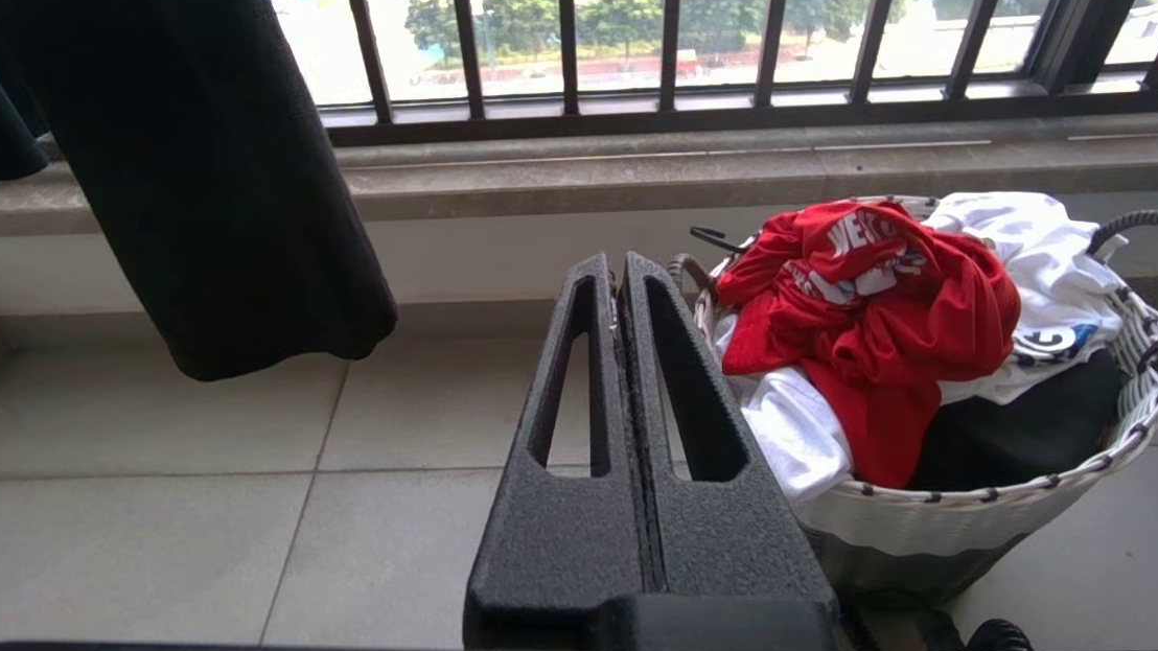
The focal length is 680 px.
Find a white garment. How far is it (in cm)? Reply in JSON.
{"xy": [1020, 221], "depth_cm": 62.6}
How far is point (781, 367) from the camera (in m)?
0.540
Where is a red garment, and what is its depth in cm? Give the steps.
Pixel: (881, 302)
Opposite edges: (761, 234), (944, 380)
Apparent size = √((944 − 761)² + (380 − 234)²) = 234 px
Real size ≈ 19.0 cm
Depth = focal length × real size / apparent size = 680 × 19.0 / 234 = 55.2 cm
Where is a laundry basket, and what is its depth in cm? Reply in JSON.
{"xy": [918, 542], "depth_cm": 52.1}
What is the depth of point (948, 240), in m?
0.554
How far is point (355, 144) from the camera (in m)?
0.930
